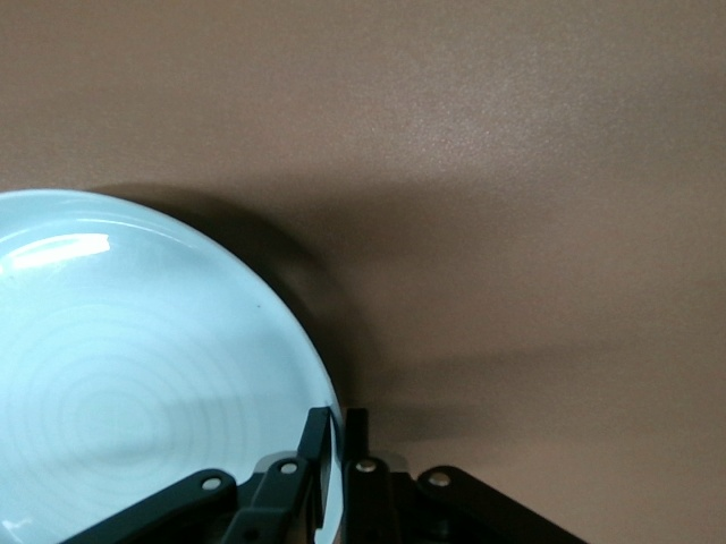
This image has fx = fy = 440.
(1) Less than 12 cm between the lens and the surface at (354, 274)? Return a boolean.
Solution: false
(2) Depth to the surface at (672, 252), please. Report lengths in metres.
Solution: Its depth is about 0.148 m.
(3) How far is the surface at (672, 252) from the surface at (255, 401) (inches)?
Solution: That's roughly 6.2 in.
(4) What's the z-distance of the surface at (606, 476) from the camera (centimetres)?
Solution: I'd estimate 16.7 cm.
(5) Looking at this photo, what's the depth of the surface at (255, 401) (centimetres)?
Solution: 16.6 cm, roughly.
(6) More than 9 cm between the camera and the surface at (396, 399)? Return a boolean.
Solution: true
